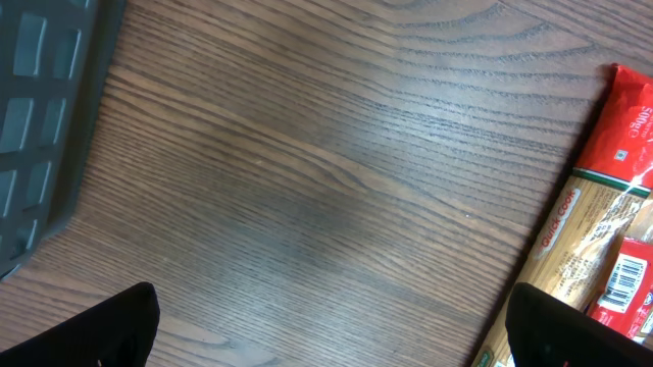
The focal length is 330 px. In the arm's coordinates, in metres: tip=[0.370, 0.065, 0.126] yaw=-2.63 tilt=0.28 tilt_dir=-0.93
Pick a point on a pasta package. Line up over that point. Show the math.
Pasta package: pixel (606, 190)
Where the gripper would land: (333, 199)
Error right in the picture ≈ 0.161 m
Error up in the picture ≈ 0.015 m
Picture right, in the arm's axes = (cos(yaw), sin(yaw)) = (cos(-2.63), sin(-2.63)) = (-0.872, -0.490)
Picture up, in the arm's axes = (-sin(yaw), cos(yaw)) = (0.490, -0.872)
Move = error right * picture right + error up * picture up = 0.161 * (-0.872, -0.490) + 0.015 * (0.490, -0.872) = (-0.133, -0.092) m
New position = tip + move = (0.370, 0.065) + (-0.133, -0.092) = (0.237, -0.027) m
Length of the move = sqrt((-0.133)^2 + (-0.092)^2) = 0.162 m
Lined up to begin with (within 0.02 m)? 0.162 >= 0.02, so no
